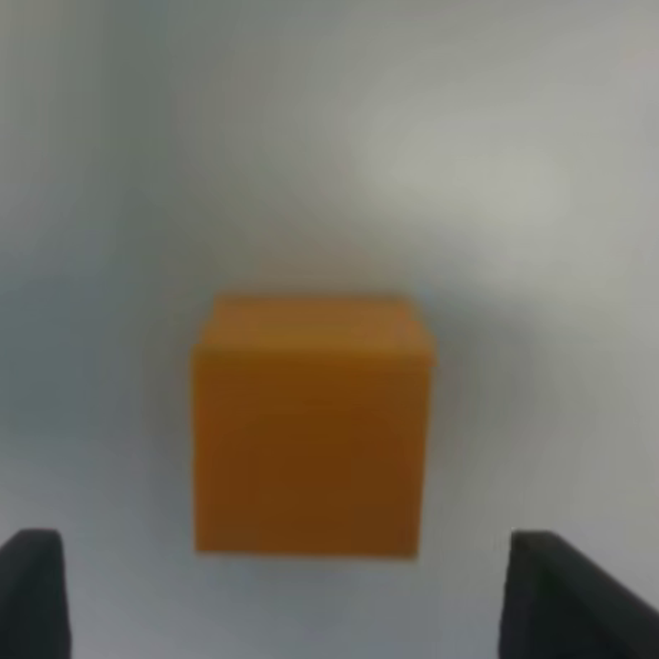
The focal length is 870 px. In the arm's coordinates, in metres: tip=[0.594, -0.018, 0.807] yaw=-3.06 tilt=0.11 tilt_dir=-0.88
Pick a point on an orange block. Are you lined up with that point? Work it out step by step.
Orange block: at (311, 386)
Spot straight below the gripper: (294, 487)
Gap right in the picture ≈ 0.003 m
Gap up in the picture ≈ 0.019 m
Picture right, in the arm's axes = (cos(yaw), sin(yaw)) = (cos(-3.06), sin(-3.06)) = (-0.997, -0.082)
Picture up, in the arm's axes = (-sin(yaw), cos(yaw)) = (0.082, -0.997)
Move = gap right · picture right + gap up · picture up = 0.003 · (-0.997, -0.082) + 0.019 · (0.082, -0.997) = (-0.001, -0.019) m
New position = tip + move = (0.594, -0.018) + (-0.001, -0.019) = (0.593, -0.037) m
Length of the move = √((-0.001)² + (-0.019)²) = 0.019 m
Lined up (within 0.02 m)? 0.019 < 0.02, so yes
